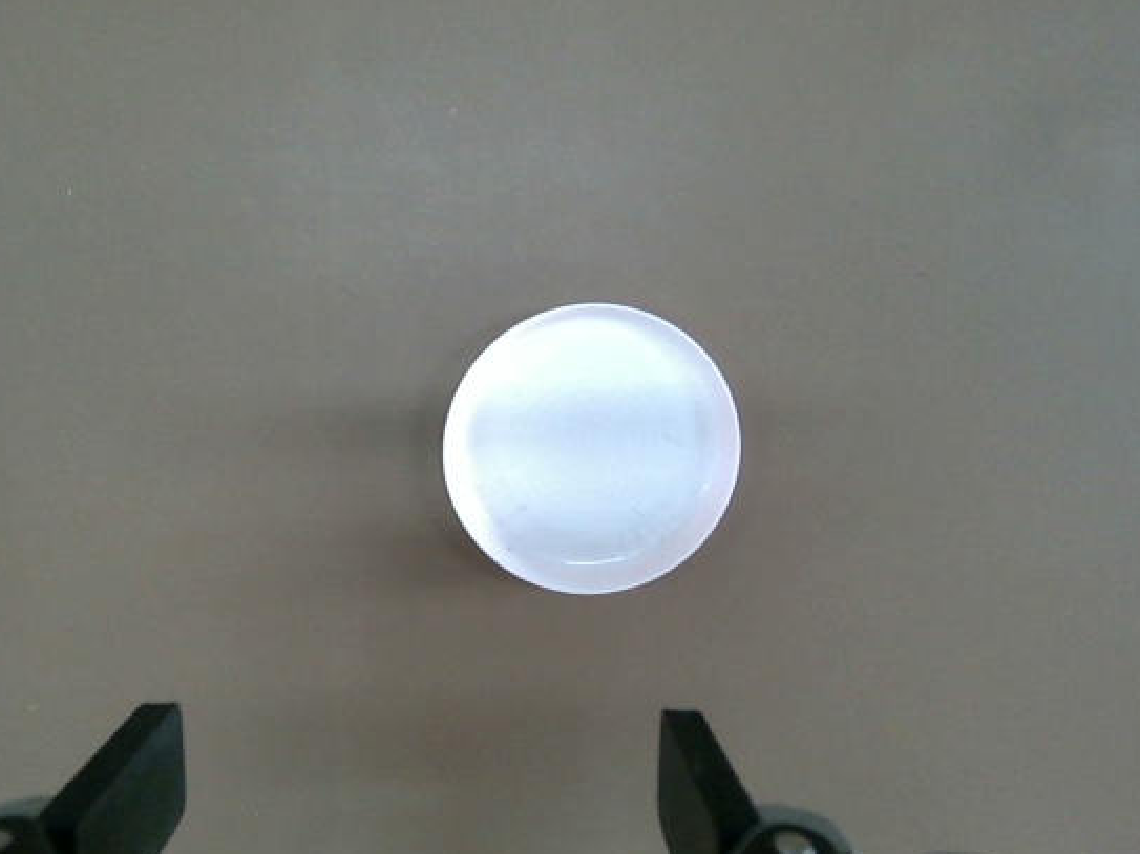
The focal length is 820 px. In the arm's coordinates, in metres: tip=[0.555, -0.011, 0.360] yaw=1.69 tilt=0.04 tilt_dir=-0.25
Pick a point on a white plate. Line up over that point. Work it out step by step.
White plate: pixel (590, 431)
Going straight down, the gripper lands at: (468, 438)
Gap right in the picture ~ 0.078 m
Gap up in the picture ~ 0.003 m
Picture right, in the arm's axes = (cos(yaw), sin(yaw)) = (cos(1.69), sin(1.69)) = (-0.119, 0.993)
Picture up, in the arm's axes = (-sin(yaw), cos(yaw)) = (-0.993, -0.119)
Move = gap right * picture right + gap up * picture up = 0.078 * (-0.119, 0.993) + 0.003 * (-0.993, -0.119) = (-0.012, 0.077) m
Target = tip + move = (0.555, -0.011) + (-0.012, 0.077) = (0.543, 0.066) m
Length of the move = sqrt((-0.012)**2 + 0.077**2) = 0.078 m
Lined up before moving (within 0.02 m)? 0.078 >= 0.02, so no
